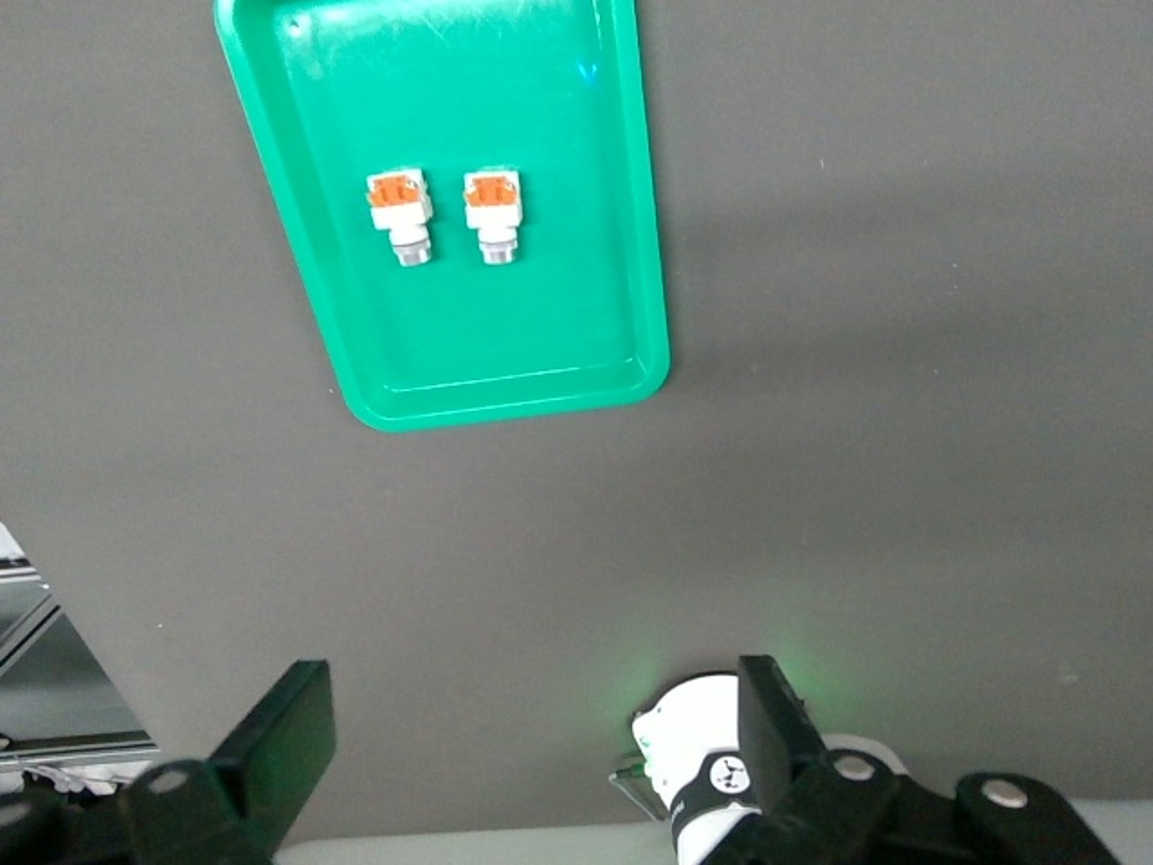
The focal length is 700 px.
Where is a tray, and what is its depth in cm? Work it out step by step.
Location: (357, 89)
Edge pixels: (283, 218), (651, 180)
Apparent span = sqrt((651 - 283)**2 + (218 - 180)**2) = 370 px
True span ~ 26.1 cm
Distance from the camera = focal length * true span / apparent span = 700 * 26.1 / 370 = 49.4 cm
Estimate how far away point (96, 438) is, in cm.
62.8
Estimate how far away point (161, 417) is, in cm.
61.4
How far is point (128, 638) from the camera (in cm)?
75.1
